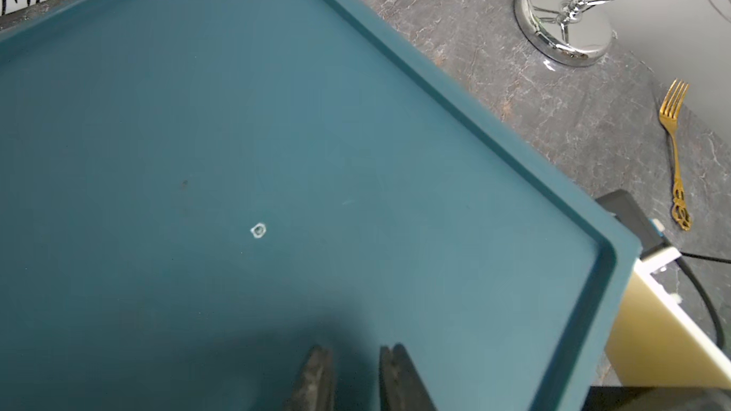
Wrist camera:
Input: From the wrist cam's point of view, where is the dark teal plastic drawer at (78, 325) relative to the gripper's aim, horizontally and vertically?
Output: Left: 73 mm; up: 8 mm.
